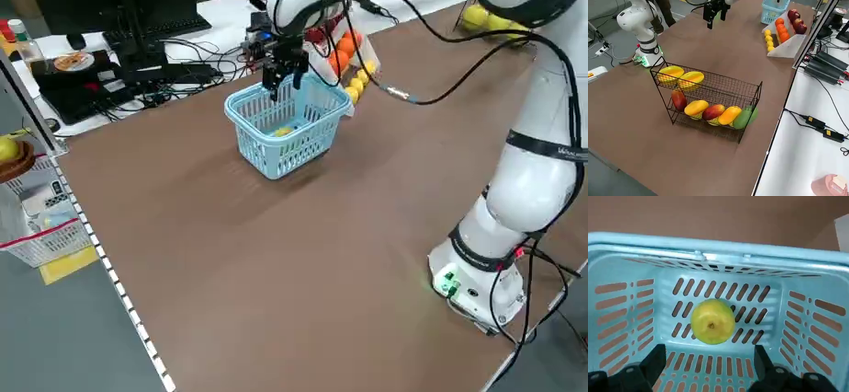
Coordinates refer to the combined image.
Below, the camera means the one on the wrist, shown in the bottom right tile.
Q1. What forward advance puts the fingertips level with the basket at (816, 327)? Use a full sentence.
A1. The approach depth from the fingertips to the basket at (816, 327) is about 67 mm.

Q2. If the hand keeps moving straight where it points, how far until the fingertips are level with the green apple at (711, 321)? Use a full sentence.
A2. The axial distance from the jaws to the green apple at (711, 321) is 111 mm.

Q3. How far do I need to slide sideways to line up with the basket at (816, 327)? Use a full sentence.
A3. To line the gripper up with the basket at (816, 327), it needs to move 144 mm right.

